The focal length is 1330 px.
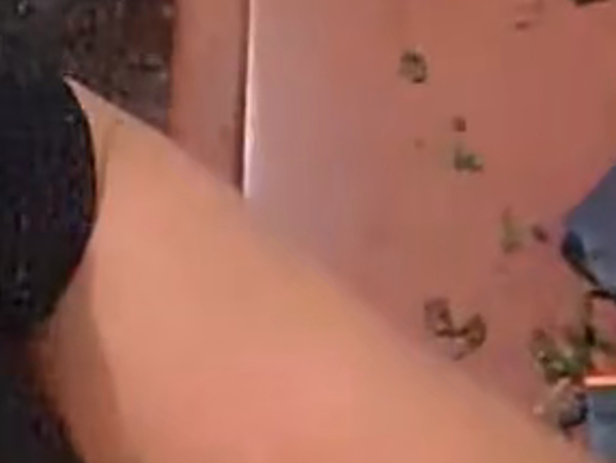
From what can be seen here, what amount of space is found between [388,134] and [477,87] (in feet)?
0.100

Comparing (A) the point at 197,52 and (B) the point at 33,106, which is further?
(A) the point at 197,52

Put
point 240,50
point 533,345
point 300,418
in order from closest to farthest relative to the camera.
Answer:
point 300,418 → point 533,345 → point 240,50

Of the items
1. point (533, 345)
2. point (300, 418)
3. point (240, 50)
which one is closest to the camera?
point (300, 418)

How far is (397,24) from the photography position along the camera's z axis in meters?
0.404

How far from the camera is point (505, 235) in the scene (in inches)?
15.03

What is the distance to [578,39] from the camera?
401 mm

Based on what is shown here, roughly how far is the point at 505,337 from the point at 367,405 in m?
0.067

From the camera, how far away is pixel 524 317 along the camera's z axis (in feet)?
1.226

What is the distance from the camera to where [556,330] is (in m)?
0.371

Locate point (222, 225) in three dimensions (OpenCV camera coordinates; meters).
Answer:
(-0.021, -0.002, 0.335)

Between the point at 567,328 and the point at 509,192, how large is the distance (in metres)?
0.043

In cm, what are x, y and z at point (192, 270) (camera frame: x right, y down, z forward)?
(-2.8, 1.0, 33.0)

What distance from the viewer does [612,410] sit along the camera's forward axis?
0.361 m

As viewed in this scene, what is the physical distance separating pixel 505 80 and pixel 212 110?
8.9 centimetres

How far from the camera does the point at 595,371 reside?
1.199 ft

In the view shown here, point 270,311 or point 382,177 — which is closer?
point 270,311

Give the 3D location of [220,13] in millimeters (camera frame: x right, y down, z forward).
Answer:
(-27, -68, 410)

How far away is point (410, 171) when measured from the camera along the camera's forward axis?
388 mm

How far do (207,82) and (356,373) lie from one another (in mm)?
122

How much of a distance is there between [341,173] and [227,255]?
0.219 feet

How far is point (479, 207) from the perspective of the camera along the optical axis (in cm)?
38.4

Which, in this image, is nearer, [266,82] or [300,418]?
[300,418]
